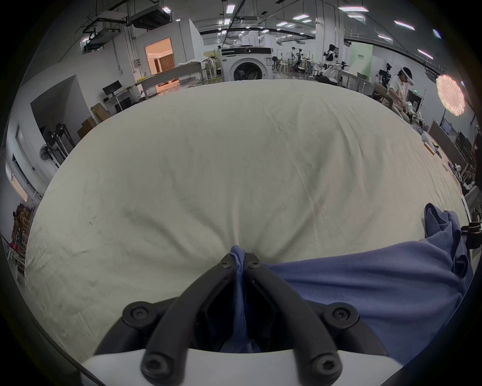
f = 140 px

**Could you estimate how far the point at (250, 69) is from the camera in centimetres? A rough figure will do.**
~133 cm

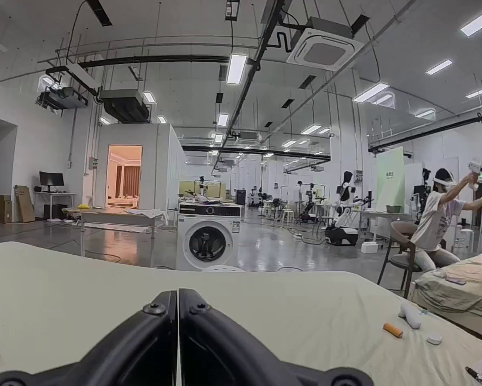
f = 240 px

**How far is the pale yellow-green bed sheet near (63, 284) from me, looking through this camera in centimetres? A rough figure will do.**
~64 cm

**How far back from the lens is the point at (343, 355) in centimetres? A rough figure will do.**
~47 cm

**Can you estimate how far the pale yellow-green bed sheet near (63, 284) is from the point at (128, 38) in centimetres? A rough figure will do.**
~685 cm

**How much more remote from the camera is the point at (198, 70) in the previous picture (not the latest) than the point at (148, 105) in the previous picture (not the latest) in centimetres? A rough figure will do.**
~78 cm

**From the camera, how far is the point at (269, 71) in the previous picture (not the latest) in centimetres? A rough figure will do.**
~131 cm

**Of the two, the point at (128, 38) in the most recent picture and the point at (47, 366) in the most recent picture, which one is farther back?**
The point at (128, 38) in the most recent picture

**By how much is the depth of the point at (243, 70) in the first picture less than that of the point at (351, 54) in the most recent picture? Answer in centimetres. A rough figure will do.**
198 cm

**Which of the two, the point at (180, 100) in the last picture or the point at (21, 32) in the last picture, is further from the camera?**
The point at (180, 100) in the last picture

